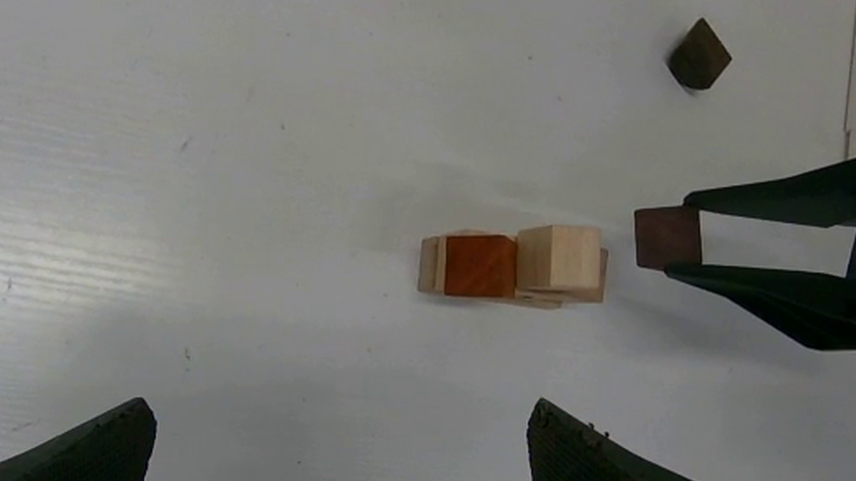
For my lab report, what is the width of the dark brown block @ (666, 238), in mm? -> Best guess: 30 mm.
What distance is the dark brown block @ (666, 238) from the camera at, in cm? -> Approximately 31.0 cm.
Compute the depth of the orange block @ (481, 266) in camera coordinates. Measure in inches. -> It's roughly 12.2 in from the lens.
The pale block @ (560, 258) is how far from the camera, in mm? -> Close to 306 mm.
